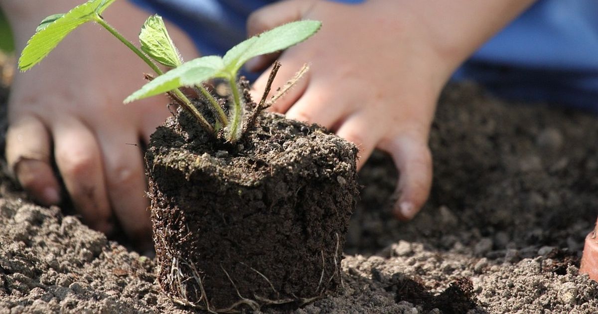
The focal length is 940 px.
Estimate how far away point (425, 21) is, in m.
0.454
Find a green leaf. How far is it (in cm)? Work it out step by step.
Position in the image: (182, 77)
Opposite edges: (124, 99), (221, 62)
Size in the image = sqrt((221 - 124)**2 + (99 - 62)**2) = 104 px
Real size ~ 3.1 cm
Distance from the camera = focal length * real size / size in the image = 940 * 3.1 / 104 = 28.0 cm
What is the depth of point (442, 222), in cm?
40.8
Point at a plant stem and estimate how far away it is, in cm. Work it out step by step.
Position in the image: (158, 72)
Opposite edges: (95, 15), (213, 129)
Size in the image = sqrt((213 - 95)**2 + (129 - 15)**2) = 164 px
Real size ~ 5.4 cm
Distance from the camera = focal length * real size / size in the image = 940 * 5.4 / 164 = 31.0 cm
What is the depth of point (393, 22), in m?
0.446
